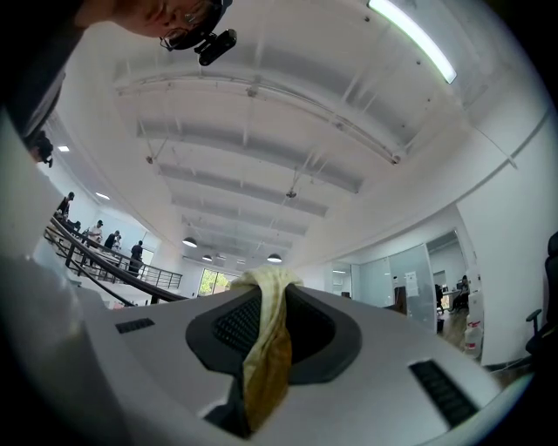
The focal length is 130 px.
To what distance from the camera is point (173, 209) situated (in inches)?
176.22

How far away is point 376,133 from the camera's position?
1635mm

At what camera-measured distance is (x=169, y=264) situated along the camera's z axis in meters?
4.943

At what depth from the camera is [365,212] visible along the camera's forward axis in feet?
9.011

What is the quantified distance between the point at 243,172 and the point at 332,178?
7.070 ft

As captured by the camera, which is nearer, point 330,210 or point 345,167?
point 345,167

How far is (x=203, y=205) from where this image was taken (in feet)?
14.356

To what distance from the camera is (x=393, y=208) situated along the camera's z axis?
2059 mm

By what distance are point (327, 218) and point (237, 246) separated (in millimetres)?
4236

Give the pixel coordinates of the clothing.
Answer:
(265, 366)

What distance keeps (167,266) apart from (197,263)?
142.6 cm

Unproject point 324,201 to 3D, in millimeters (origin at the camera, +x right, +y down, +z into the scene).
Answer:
(1313, -583, 3676)

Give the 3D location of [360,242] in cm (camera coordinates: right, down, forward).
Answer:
(189.3, 49.0, 277.2)

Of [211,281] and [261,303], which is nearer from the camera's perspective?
[261,303]

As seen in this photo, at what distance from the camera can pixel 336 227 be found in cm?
370.9

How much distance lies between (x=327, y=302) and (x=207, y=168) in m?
3.819

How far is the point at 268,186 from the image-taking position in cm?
345.6
